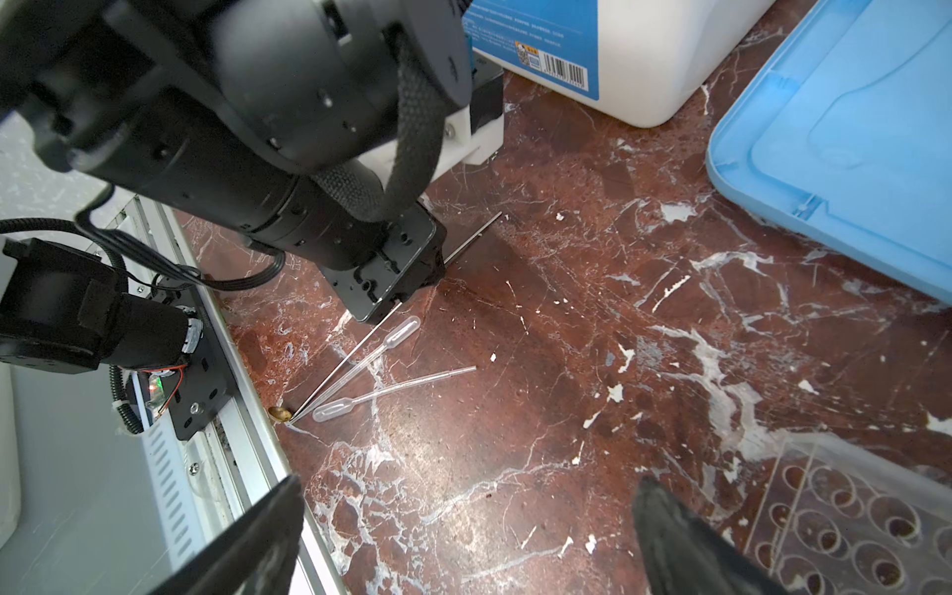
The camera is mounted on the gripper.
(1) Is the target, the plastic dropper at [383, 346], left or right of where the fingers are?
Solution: left
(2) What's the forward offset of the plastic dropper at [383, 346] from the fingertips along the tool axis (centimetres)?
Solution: 17
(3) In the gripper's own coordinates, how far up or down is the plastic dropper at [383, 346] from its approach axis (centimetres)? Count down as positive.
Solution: 7
